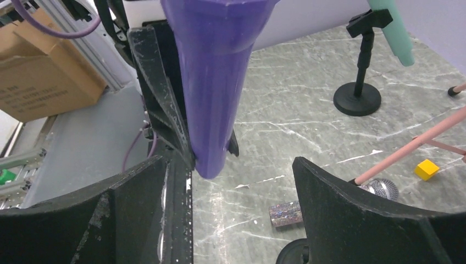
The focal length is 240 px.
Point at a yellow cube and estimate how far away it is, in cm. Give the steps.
Position in the image: (427, 169)
Endpoints: (419, 176), (433, 162)
Apparent size = sqrt((433 - 419)^2 + (176 - 162)^2) = 20 px
Physical size ≈ 3.5 cm
Depth = focal length * physical size / apparent size = 240 * 3.5 / 20 = 42.0 cm
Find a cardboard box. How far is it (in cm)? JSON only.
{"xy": [44, 72], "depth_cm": 76.3}
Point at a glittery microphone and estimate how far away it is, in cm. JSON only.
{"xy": [286, 213], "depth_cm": 43.9}
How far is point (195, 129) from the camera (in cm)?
15.6
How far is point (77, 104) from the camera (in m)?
0.872
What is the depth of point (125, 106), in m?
0.832
